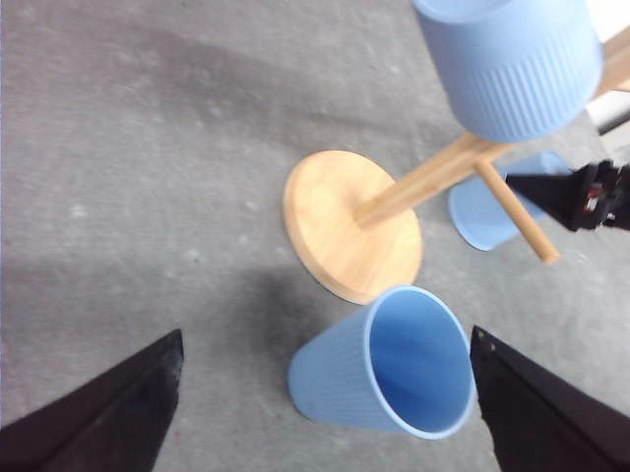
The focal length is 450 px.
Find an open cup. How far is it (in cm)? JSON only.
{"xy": [383, 365], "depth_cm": 33.0}
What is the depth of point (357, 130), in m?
0.478
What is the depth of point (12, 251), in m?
0.258
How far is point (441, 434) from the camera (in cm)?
23.5
